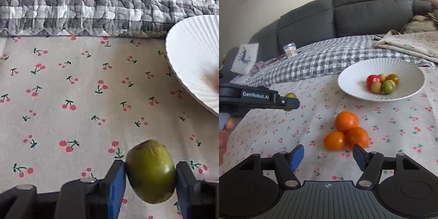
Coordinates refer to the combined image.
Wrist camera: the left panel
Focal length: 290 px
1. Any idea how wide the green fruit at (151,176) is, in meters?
0.025 m.
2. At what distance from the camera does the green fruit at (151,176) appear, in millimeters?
140 mm.
